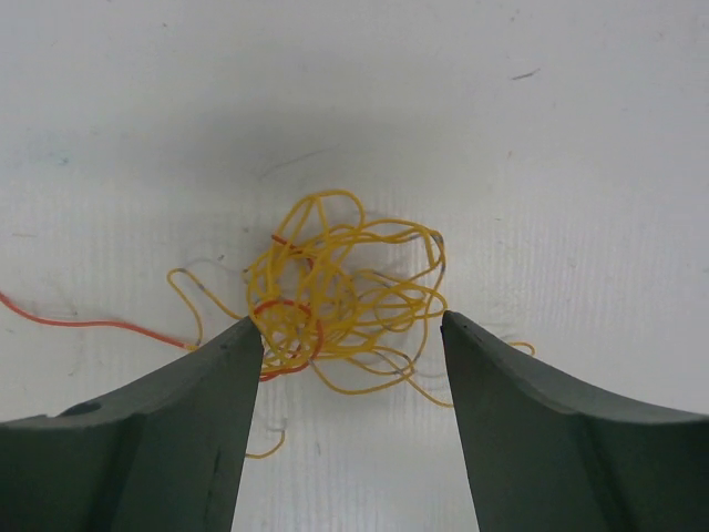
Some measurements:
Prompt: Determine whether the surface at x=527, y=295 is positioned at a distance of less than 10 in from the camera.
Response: yes

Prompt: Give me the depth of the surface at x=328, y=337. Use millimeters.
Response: 192 mm

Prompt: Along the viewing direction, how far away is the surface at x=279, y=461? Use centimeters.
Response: 20.6 cm

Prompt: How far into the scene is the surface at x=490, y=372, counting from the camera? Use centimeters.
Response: 9.8 cm

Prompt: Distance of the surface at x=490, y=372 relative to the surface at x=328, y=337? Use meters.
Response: 0.103 m

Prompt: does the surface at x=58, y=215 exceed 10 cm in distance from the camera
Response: yes

